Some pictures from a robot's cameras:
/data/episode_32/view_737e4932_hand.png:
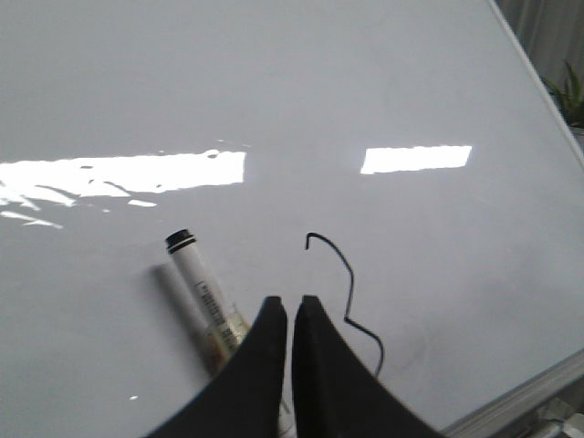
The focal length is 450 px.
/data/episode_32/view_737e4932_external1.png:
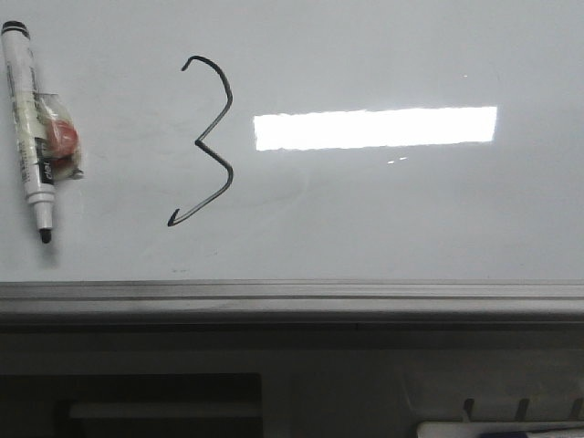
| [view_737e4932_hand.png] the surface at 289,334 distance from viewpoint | 24.6 cm. |
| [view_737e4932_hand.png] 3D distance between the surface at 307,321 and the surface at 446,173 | 35.0 cm. |
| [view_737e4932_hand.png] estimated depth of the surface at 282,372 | 7.8 cm. |
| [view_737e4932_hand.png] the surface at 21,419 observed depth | 18.7 cm. |
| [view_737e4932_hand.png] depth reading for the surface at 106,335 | 21.4 cm. |
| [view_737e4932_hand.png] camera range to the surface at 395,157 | 38.3 cm. |
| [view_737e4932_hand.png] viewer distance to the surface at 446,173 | 41.4 cm. |
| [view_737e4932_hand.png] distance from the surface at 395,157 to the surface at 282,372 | 32.5 cm. |
